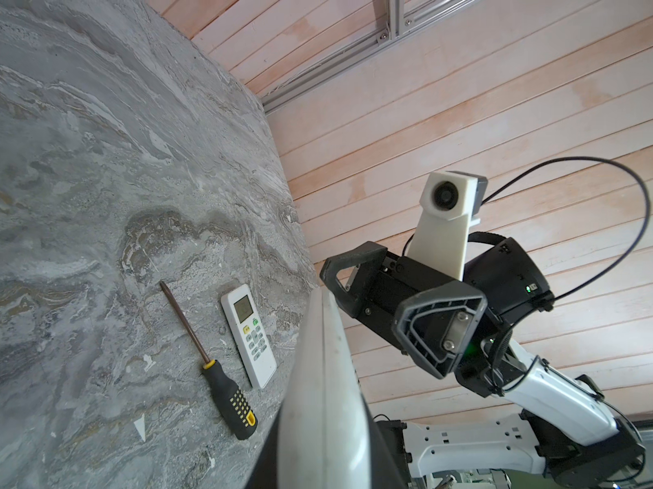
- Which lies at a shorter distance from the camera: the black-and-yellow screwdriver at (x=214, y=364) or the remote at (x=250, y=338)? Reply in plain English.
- The black-and-yellow screwdriver is nearer.
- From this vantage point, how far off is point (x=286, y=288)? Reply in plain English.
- I'd estimate 21.5 in.
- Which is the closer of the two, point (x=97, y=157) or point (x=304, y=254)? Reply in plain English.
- It looks like point (x=97, y=157) is nearer.
